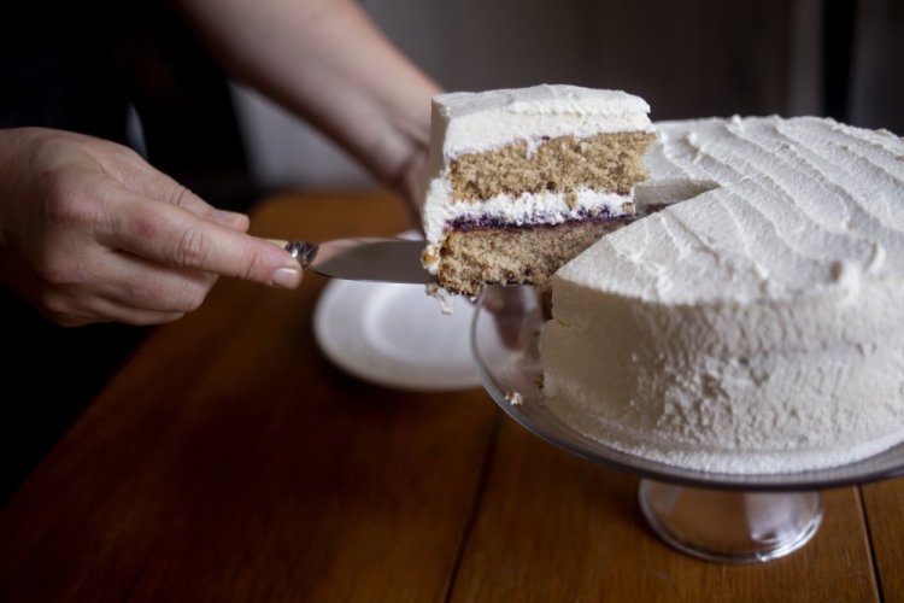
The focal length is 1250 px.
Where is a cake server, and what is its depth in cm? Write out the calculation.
Position in the image: (364, 259)
Endpoints: (286, 250), (429, 273)
Apparent size = √((429 − 286)² + (273 − 250)²) = 145 px
Real size ≈ 7.8 cm
Distance = focal length × real size ÷ apparent size = 1250 × 7.8 ÷ 145 = 67.2 cm
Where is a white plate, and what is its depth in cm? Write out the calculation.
Position in the image: (395, 335)
Endpoints: (315, 310), (473, 359)
Apparent size = √((473 − 315)² + (359 − 310)²) = 165 px
Real size ≈ 11.6 cm
Distance = focal length × real size ÷ apparent size = 1250 × 11.6 ÷ 165 = 87.9 cm
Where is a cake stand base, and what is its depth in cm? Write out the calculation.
Position in the image: (729, 521)
Endpoints: (645, 514), (819, 526)
Apparent size = √((819 − 645)² + (526 − 514)²) = 174 px
Real size ≈ 9.4 cm
Distance = focal length × real size ÷ apparent size = 1250 × 9.4 ÷ 174 = 67.5 cm
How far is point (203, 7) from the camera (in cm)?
83.2
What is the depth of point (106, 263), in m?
0.632
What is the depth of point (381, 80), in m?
0.825
